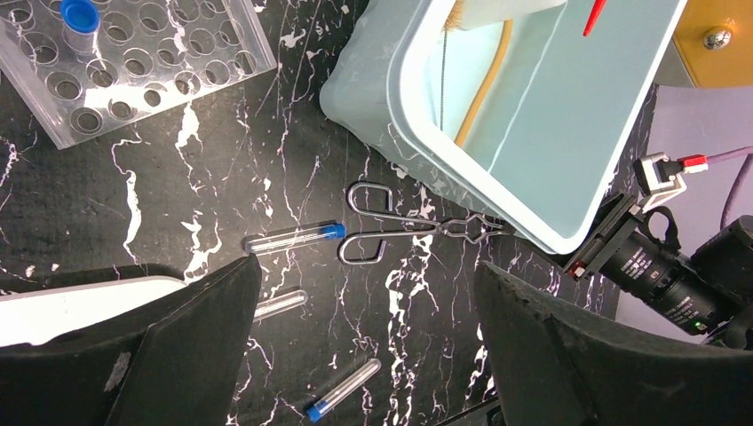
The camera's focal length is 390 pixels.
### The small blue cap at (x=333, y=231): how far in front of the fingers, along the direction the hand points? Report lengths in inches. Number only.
4.7

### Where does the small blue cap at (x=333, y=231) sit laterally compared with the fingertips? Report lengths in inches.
left 1.1

